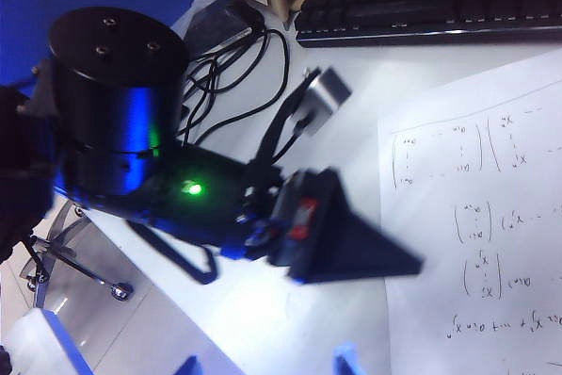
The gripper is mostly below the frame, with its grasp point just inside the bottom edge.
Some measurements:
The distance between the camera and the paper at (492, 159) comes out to 31.7 cm.
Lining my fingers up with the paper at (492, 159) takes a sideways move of 14.1 cm right.
